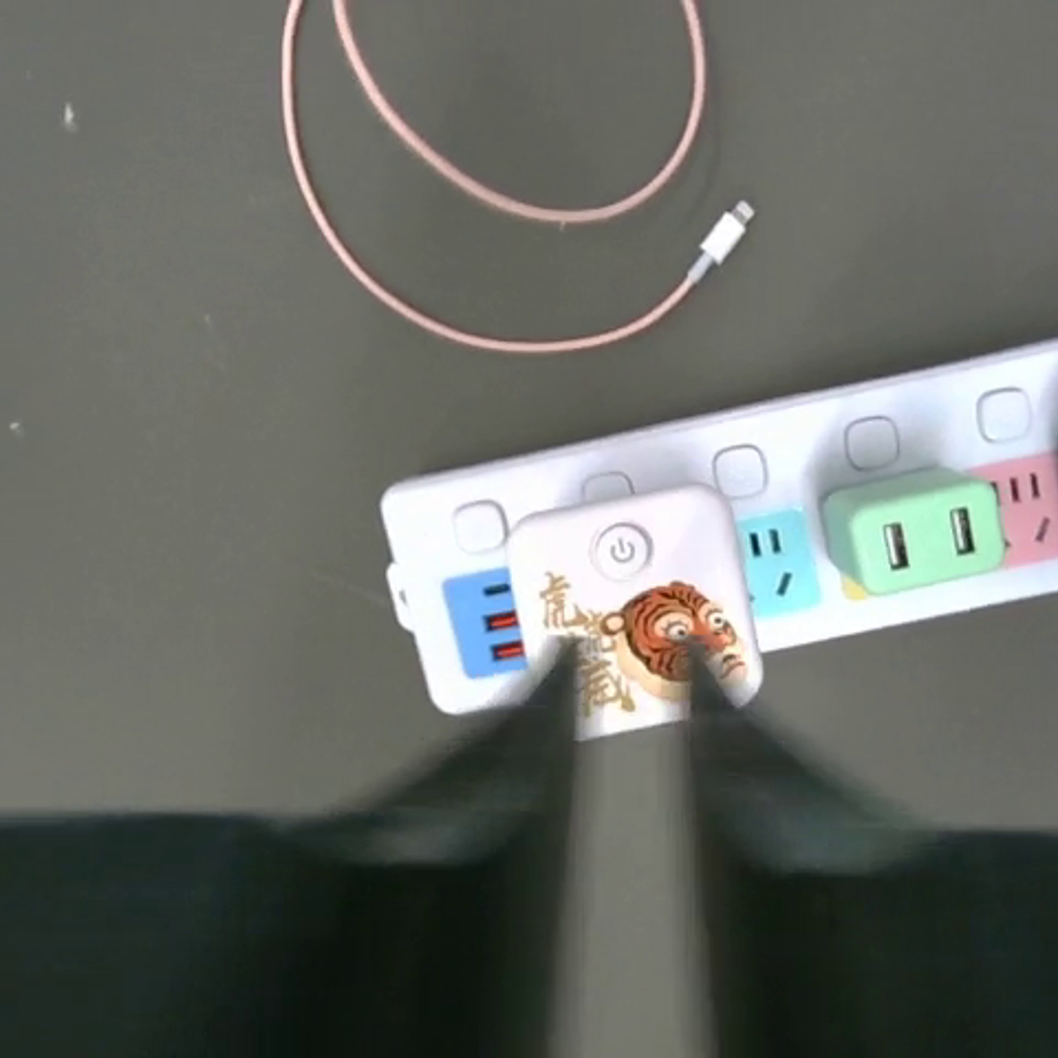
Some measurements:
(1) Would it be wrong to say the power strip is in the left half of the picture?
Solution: yes
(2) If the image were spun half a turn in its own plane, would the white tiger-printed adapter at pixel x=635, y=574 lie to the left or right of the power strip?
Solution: right
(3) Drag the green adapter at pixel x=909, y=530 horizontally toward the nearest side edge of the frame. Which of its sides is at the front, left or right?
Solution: right
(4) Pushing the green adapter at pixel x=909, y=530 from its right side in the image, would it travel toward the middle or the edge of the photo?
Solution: the middle
